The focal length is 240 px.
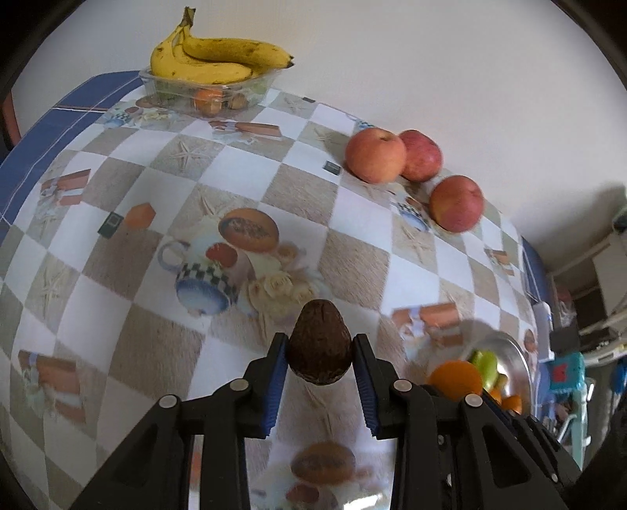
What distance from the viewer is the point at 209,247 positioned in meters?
0.182

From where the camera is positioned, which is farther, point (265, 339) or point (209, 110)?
point (209, 110)

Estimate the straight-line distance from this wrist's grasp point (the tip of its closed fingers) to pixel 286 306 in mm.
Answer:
63

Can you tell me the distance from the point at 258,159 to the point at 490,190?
1.463 ft

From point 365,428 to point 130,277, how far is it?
0.227 m

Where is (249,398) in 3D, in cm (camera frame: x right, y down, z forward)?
(-2.3, 4.1, 7.1)

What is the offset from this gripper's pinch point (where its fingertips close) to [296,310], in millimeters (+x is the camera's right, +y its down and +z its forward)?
(-16, -8, 59)

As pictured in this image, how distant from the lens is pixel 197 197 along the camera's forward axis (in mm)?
193

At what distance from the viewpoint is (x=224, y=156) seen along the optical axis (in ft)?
0.716

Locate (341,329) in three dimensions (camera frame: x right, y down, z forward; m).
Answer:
(0.011, 0.026, 0.115)

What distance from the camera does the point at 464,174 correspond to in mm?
371

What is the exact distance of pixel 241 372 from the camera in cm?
15.7

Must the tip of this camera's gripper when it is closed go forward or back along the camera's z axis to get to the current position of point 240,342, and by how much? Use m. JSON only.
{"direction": "forward", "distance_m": 0.035}

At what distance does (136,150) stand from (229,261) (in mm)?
187

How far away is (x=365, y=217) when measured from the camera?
243 mm

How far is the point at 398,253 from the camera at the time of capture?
0.238 m

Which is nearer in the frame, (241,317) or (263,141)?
(241,317)

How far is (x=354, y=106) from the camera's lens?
322mm

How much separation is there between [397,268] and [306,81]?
0.328 metres

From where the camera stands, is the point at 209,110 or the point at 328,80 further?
the point at 328,80

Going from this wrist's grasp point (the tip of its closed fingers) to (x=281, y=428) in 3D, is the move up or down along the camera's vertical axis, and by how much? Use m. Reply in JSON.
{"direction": "down", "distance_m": 0.077}

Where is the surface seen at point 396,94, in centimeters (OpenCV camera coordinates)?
(12.5, -28.7, 28.6)

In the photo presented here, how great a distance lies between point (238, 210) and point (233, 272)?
2.34 inches

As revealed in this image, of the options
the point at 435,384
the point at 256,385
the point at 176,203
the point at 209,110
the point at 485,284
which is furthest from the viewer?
the point at 485,284

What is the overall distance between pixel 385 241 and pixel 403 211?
0.218 ft

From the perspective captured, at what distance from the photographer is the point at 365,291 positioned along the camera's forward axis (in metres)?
0.214

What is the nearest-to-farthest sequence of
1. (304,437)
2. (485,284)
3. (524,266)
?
(304,437) < (485,284) < (524,266)
